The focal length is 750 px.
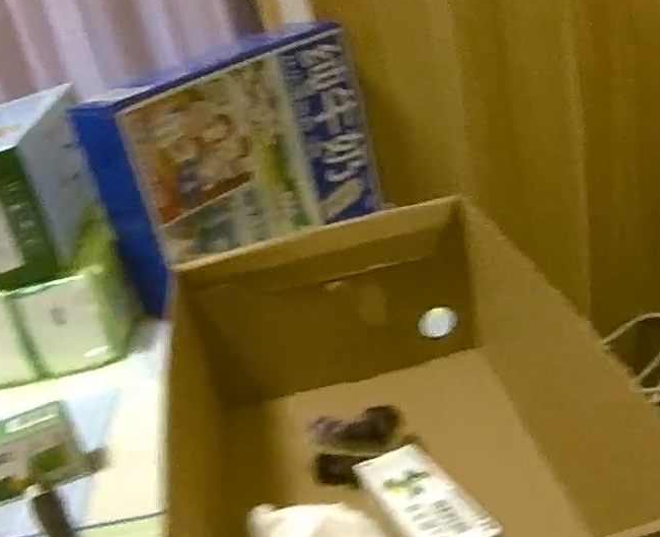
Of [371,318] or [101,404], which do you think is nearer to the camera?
[371,318]

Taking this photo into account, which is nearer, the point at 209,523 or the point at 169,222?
the point at 209,523

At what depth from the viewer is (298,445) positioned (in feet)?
1.757

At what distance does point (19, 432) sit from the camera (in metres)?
0.520

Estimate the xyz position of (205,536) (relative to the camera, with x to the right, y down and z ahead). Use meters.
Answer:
(-0.062, 0.137, 0.369)

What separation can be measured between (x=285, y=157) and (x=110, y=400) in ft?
0.968

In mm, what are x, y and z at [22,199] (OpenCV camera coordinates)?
(-263, -66, 625)

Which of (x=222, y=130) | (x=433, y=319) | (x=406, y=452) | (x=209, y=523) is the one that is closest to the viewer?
(x=209, y=523)

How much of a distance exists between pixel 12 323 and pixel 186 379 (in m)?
0.293

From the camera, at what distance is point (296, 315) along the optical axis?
562 mm

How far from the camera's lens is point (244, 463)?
525 mm

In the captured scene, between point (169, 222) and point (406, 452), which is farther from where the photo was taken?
point (169, 222)

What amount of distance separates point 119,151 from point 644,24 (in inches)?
26.32

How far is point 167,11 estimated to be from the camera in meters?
1.595

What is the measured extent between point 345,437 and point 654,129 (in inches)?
27.54

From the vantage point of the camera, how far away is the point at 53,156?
696 millimetres

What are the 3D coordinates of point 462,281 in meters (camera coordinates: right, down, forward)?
(0.101, 0.008, 0.576)

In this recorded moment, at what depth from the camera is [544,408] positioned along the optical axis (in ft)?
1.519

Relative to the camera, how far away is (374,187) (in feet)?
2.800

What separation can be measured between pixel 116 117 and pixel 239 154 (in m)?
0.135

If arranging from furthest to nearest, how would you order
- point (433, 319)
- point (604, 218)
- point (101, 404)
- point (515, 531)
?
point (604, 218) → point (101, 404) → point (433, 319) → point (515, 531)

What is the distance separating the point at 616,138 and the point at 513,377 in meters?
0.549

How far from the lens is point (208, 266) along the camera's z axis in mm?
536
